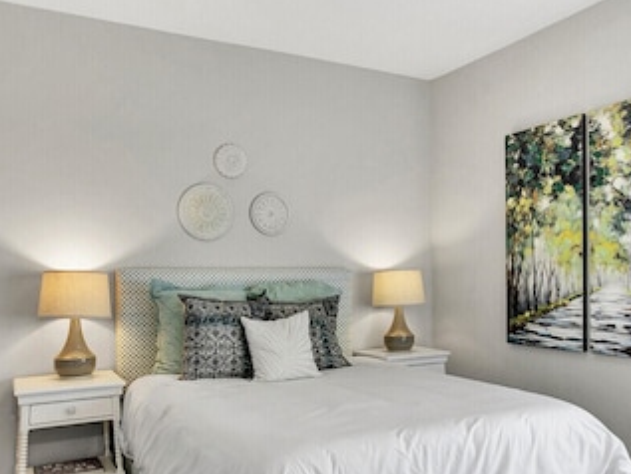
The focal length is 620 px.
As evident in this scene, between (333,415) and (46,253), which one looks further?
(46,253)

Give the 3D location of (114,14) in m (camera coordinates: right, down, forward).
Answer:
(-1.15, -1.27, 3.76)

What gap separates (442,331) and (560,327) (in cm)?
116

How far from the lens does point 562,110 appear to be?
375 cm

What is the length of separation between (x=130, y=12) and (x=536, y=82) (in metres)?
2.49

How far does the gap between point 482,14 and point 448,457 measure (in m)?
2.70

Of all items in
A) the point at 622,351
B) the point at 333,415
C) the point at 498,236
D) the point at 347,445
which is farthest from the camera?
the point at 498,236

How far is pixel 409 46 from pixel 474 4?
0.71 meters

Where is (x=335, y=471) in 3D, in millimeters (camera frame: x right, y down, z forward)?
(65, 739, 1901)

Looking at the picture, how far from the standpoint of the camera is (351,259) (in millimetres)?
4559

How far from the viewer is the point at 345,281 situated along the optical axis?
4.37 meters

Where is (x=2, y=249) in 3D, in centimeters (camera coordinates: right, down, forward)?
(-171, 8, 350)

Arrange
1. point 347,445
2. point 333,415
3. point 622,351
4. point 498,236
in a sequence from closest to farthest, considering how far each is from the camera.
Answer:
1. point 347,445
2. point 333,415
3. point 622,351
4. point 498,236

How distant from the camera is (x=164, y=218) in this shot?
392 centimetres

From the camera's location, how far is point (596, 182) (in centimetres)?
347

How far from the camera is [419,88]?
494 cm

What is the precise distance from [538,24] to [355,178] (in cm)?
158

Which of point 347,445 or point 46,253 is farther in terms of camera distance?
point 46,253

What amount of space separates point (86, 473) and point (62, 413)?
347 mm

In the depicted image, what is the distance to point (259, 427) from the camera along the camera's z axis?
2.21m

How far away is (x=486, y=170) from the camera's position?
435 cm

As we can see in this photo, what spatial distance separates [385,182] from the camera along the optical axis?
4.75m

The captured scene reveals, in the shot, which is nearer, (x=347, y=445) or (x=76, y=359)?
(x=347, y=445)
